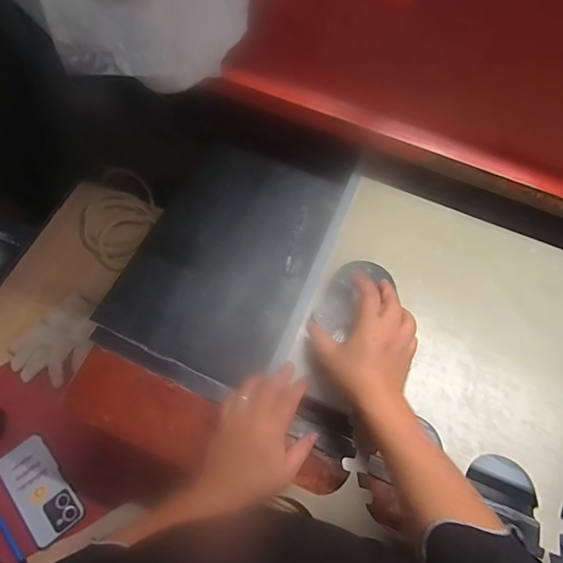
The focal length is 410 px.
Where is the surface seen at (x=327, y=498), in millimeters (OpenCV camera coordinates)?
(48, 226, 420)

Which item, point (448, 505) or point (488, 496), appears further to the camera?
point (488, 496)

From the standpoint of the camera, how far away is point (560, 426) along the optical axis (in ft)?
1.531

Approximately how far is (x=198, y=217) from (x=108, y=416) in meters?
0.287

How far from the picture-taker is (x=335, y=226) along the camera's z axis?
0.560m

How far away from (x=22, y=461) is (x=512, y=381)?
2.487ft

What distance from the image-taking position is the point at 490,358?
495 millimetres

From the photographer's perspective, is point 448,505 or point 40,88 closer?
point 448,505

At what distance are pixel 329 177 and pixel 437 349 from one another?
31.1cm

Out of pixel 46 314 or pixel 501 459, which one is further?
pixel 46 314

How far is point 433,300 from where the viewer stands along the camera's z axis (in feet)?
1.709

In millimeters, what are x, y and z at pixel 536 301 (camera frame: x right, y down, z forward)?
(325, 26, 530)

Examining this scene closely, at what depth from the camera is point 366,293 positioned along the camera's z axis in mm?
430

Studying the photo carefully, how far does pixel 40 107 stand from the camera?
1307 mm

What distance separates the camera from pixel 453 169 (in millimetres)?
549

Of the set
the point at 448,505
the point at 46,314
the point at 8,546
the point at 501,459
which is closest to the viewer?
the point at 448,505

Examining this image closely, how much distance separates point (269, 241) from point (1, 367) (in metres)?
0.574

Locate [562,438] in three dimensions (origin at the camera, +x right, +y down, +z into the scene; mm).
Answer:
(314, 177, 460)

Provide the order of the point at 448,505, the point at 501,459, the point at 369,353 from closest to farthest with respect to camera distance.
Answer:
the point at 448,505 → the point at 369,353 → the point at 501,459

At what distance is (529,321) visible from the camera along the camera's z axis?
51.8 cm

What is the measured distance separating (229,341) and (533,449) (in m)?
0.369

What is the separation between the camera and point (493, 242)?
560 mm

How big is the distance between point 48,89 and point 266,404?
4.360 feet
